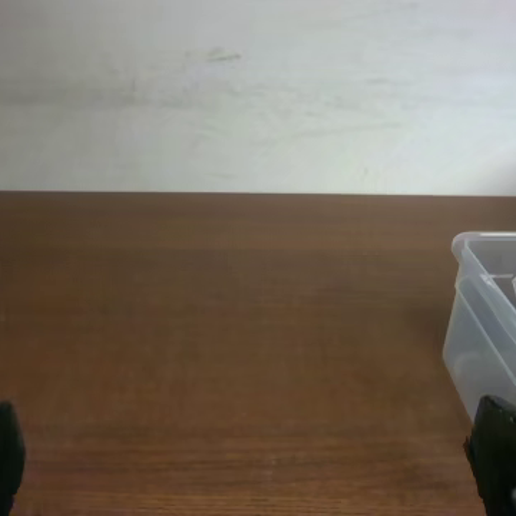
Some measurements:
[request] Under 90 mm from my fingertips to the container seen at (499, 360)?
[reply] No.
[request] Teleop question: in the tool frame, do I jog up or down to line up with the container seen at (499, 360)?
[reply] Down.
